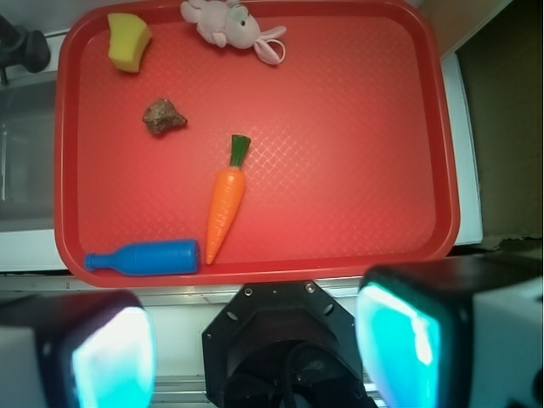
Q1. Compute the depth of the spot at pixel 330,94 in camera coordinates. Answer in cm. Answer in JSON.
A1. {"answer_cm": 30.7}

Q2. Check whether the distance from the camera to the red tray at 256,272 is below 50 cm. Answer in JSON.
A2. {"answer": true}

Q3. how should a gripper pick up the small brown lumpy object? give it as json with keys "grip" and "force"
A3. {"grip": "pinch it from both sides around its middle", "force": "gentle but firm, since its surface is uneven"}

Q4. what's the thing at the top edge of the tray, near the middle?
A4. it's a small pink plush toy with long ears.

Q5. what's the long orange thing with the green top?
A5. a toy carrot

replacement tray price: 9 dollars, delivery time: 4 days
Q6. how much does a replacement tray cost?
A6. a replacement tray costs 9 dollars.

